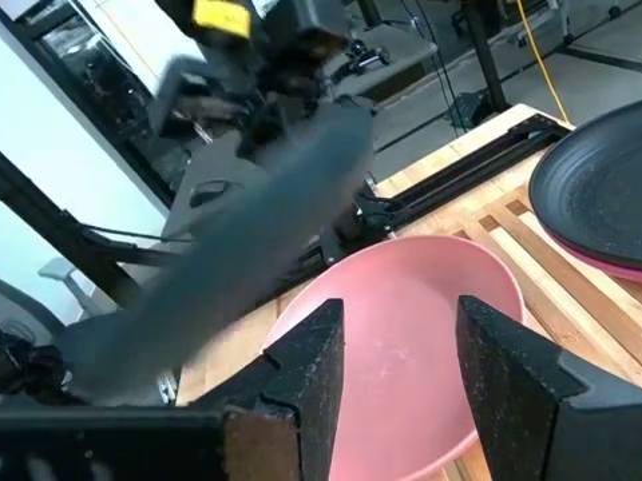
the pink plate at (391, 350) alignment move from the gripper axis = right by 1.1 cm; down by 13.1 cm
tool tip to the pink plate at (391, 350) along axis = 17.4 cm
